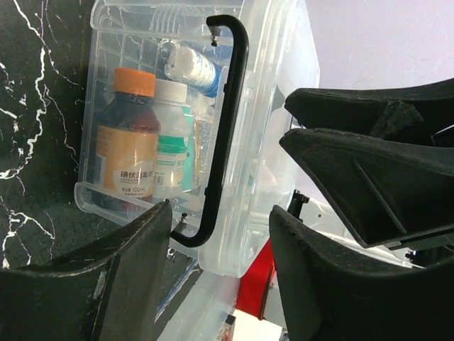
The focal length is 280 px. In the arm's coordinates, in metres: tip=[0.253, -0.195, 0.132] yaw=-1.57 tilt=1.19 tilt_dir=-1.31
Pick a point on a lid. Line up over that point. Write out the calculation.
Lid: at (130, 81)
Where the gripper would land: (60, 161)
Offset right in the image ≈ 0.048 m
Offset up in the image ≈ 0.043 m
Image right, in the arm's axes = (cos(yaw), sin(yaw)) = (cos(-1.57), sin(-1.57)) = (0.001, -1.000)
Image up, in the arm's axes = (-sin(yaw), cos(yaw)) = (1.000, 0.001)
Move = offset right × image right + offset up × image up = 0.048 × (0.001, -1.000) + 0.043 × (1.000, 0.001) = (0.043, -0.048) m
Goal = tip + move = (0.253, -0.195) + (0.043, -0.048) = (0.296, -0.243) m
Length of the move = √(0.043² + (-0.048)²) = 0.064 m
Already lined up (within 0.02 m)? 0.064 ≥ 0.02, so no
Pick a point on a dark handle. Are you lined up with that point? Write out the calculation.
Dark handle: at (235, 78)
Where the gripper would land: (60, 161)
Offset right in the image ≈ 0.020 m
Offset up in the image ≈ 0.063 m
Image right, in the arm's axes = (cos(yaw), sin(yaw)) = (cos(-1.57), sin(-1.57)) = (0.001, -1.000)
Image up, in the arm's axes = (-sin(yaw), cos(yaw)) = (1.000, 0.001)
Move = offset right × image right + offset up × image up = 0.020 × (0.001, -1.000) + 0.063 × (1.000, 0.001) = (0.063, -0.020) m
Goal = tip + move = (0.253, -0.195) + (0.063, -0.020) = (0.316, -0.215) m
Length of the move = √(0.063² + (-0.020)²) = 0.066 m
Lined up (within 0.02 m)? 0.066 ≥ 0.02, so no
